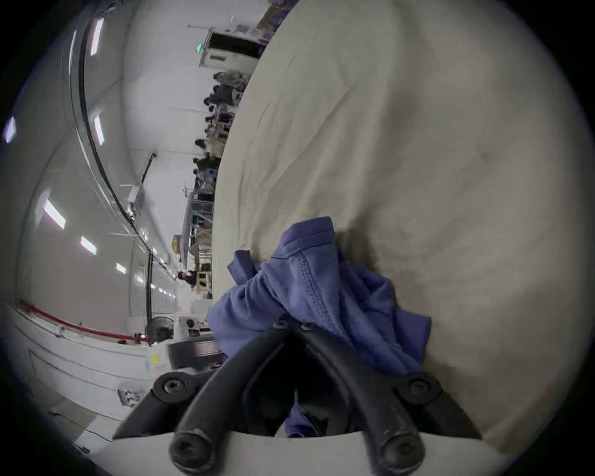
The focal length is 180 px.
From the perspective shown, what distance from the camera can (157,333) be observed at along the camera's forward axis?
1.031m

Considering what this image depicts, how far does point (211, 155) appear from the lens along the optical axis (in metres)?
4.625

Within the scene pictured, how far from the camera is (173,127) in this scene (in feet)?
17.373

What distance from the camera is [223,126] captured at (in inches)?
164.91

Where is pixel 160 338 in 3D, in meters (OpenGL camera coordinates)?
(-1.159, -0.845, -1.023)

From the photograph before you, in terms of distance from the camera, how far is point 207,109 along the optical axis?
16.724ft

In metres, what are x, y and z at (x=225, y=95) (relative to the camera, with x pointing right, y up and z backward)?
(-1.755, 3.480, -3.149)

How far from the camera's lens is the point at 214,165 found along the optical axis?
5.175m

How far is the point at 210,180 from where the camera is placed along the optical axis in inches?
235.23

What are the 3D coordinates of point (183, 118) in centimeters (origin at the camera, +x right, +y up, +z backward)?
(-464.8, 486.8, -510.0)

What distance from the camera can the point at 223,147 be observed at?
15.016ft

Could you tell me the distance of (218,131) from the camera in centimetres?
432.2
